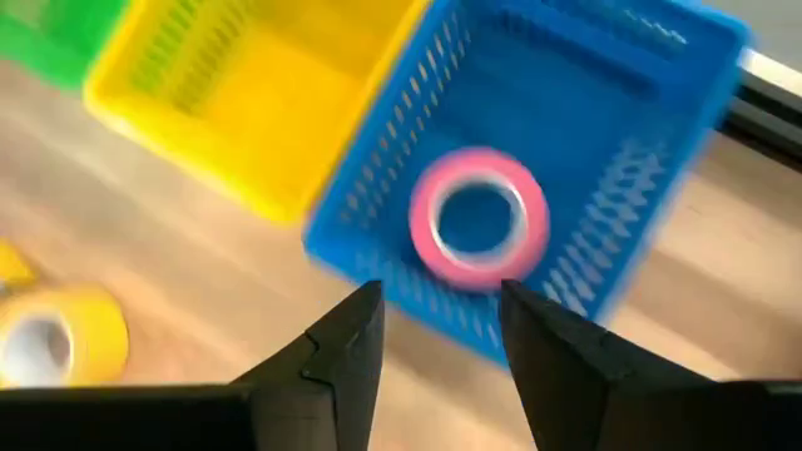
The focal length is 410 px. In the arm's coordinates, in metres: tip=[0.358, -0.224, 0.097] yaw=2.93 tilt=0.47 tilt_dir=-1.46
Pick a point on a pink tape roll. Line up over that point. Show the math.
Pink tape roll: at (474, 271)
Going straight down, the gripper lands at: (457, 280)
Error right in the image ≈ 0.007 m
Error up in the image ≈ 0.005 m
Image right, in the arm's axes = (cos(yaw), sin(yaw)) = (cos(2.93), sin(2.93)) = (-0.978, 0.210)
Image up, in the arm's axes = (-sin(yaw), cos(yaw)) = (-0.210, -0.978)
Move = error right × image right + error up × image up = 0.007 × (-0.978, 0.210) + 0.005 × (-0.210, -0.978) = (-0.008, -0.003) m
Goal = tip + move = (0.358, -0.224) + (-0.008, -0.003) = (0.350, -0.227) m
Length of the move = √((-0.008)² + (-0.003)²) = 0.009 m
Already lined up (within 0.02 m)? 0.009 < 0.02, so yes
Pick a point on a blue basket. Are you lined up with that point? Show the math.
Blue basket: at (580, 83)
Going straight down, the gripper lands at: (457, 280)
Error right in the image ≈ 0.062 m
Error up in the image ≈ 0.099 m
Image right, in the arm's axes = (cos(yaw), sin(yaw)) = (cos(2.93), sin(2.93)) = (-0.978, 0.210)
Image up, in the arm's axes = (-sin(yaw), cos(yaw)) = (-0.210, -0.978)
Move = error right × image right + error up × image up = 0.062 × (-0.978, 0.210) + 0.099 × (-0.210, -0.978) = (-0.081, -0.084) m
Goal = tip + move = (0.358, -0.224) + (-0.081, -0.084) = (0.277, -0.308) m
Length of the move = √((-0.081)² + (-0.084)²) = 0.117 m
Lined up (within 0.02 m)? 0.117 ≥ 0.02, so no
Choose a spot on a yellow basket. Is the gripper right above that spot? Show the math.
Yellow basket: at (234, 82)
Going straight down, the gripper lands at: (457, 280)
Error right in the image ≈ -0.122 m
Error up in the image ≈ 0.107 m
Image right, in the arm's axes = (cos(yaw), sin(yaw)) = (cos(2.93), sin(2.93)) = (-0.978, 0.210)
Image up, in the arm's axes = (-sin(yaw), cos(yaw)) = (-0.210, -0.978)
Move = error right × image right + error up × image up = -0.122 × (-0.978, 0.210) + 0.107 × (-0.210, -0.978) = (0.097, -0.130) m
Goal = tip + move = (0.358, -0.224) + (0.097, -0.130) = (0.455, -0.354) m
Length of the move = √(0.097² + (-0.130)²) = 0.162 m
Lined up (within 0.02 m)? 0.162 ≥ 0.02, so no
